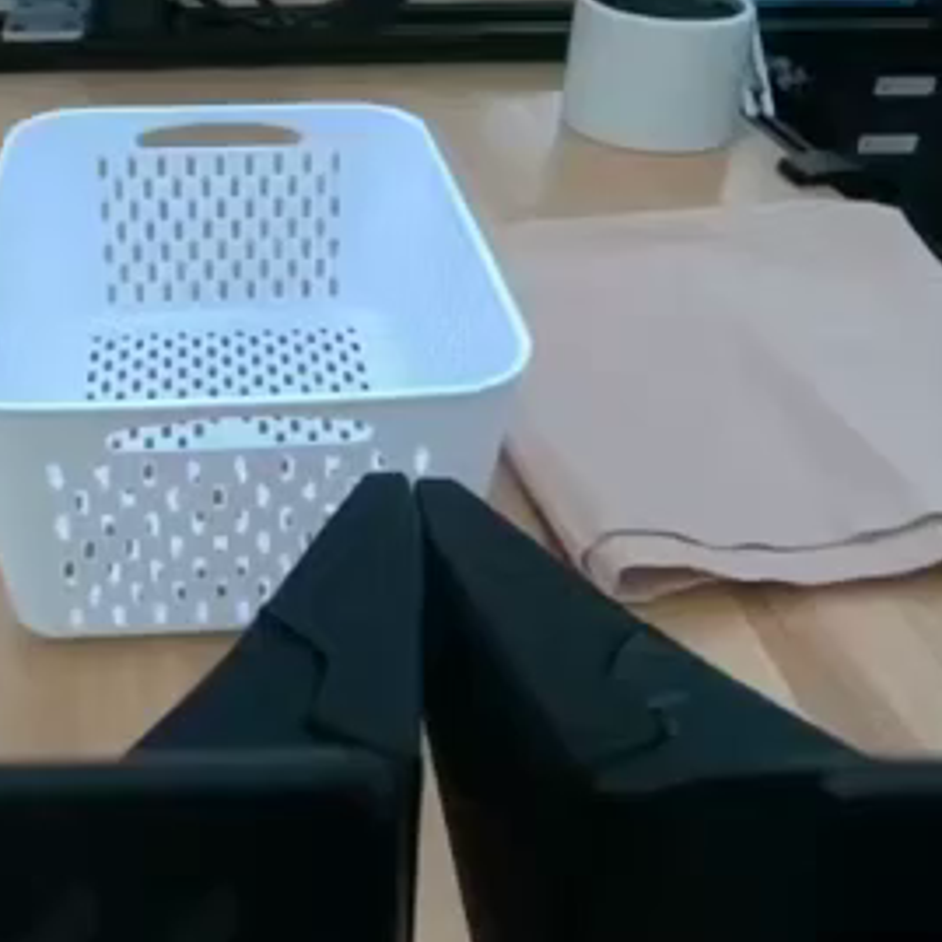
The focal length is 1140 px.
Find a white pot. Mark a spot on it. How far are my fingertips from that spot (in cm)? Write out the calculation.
Where the fingertips would meet: at (426, 538), depth ≈ 11.0 cm
White pot: at (656, 68), depth ≈ 58.5 cm
Ahead = object depth − fingertip depth = 58.5 − 11.0 = 47.5 cm
Right of the fingertips ≈ 16.3 cm
Down from the fingertips ≈ -15.9 cm
Total distance = √(ahead² + right² + down²) = √(47.5² + 16.3² + (-15.9)²) = 52.7 cm
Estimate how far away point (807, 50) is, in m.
0.74
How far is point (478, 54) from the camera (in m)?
0.73
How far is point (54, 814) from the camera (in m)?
0.04
